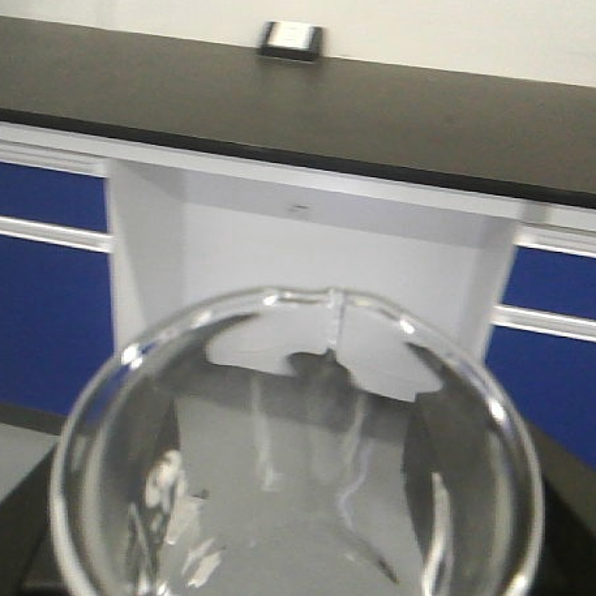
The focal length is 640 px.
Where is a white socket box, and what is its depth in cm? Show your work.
Location: (292, 39)
Endpoints: (261, 37), (323, 44)
Span in pixels = sqrt((323 - 261)^2 + (44 - 37)^2) = 62 px
Actual span: about 15.4 cm
Distance = focal length * actual span / span in pixels = 640 * 15.4 / 62 = 159.0 cm
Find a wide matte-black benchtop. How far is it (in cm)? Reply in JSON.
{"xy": [399, 110], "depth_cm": 122.6}
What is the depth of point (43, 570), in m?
0.07
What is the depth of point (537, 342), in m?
1.06
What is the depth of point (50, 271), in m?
1.23
